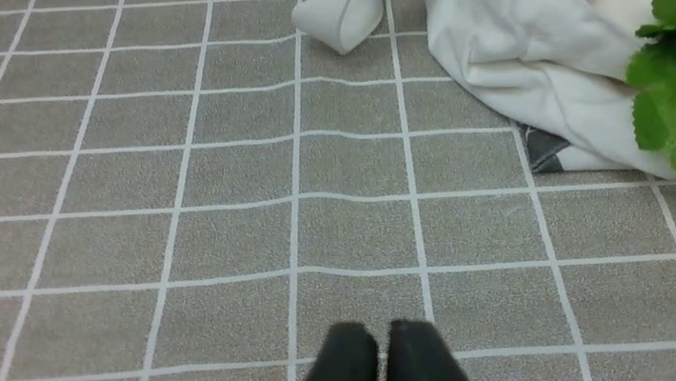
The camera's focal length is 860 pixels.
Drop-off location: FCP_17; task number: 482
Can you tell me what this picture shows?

A grey cloth with a white grid pattern is spread out, with a white object and bunched white fabric at the top, green leaves at the right edge, and two dark gripper tips at the bottom.

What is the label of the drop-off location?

The drop-off location is labelled FCP_17.

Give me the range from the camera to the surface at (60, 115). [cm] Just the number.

39.1

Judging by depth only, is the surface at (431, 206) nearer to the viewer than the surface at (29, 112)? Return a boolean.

True

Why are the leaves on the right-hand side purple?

The leaves on the right aren't purple; they are green.

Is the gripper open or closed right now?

The two gripper tips are very close together, so it looks closed or nearly closed.

